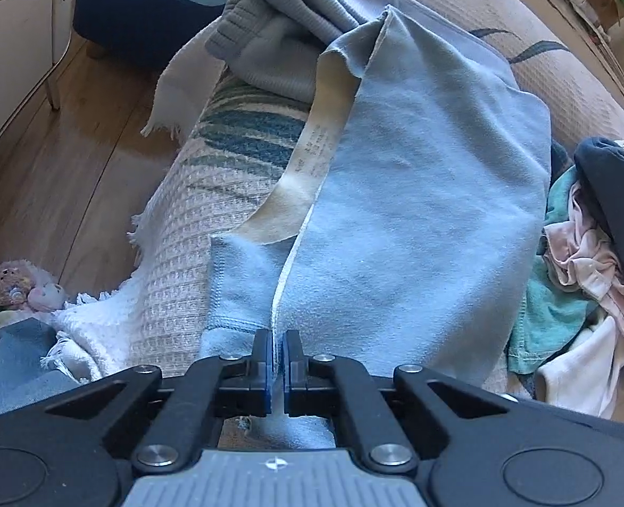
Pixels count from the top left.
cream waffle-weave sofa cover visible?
yes
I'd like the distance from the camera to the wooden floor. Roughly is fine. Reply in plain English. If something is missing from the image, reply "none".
Somewhere near 19 in.
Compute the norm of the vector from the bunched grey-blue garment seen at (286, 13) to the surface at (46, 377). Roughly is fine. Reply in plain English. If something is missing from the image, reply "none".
I get 11 in.
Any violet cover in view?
no
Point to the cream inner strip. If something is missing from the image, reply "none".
(313, 156)
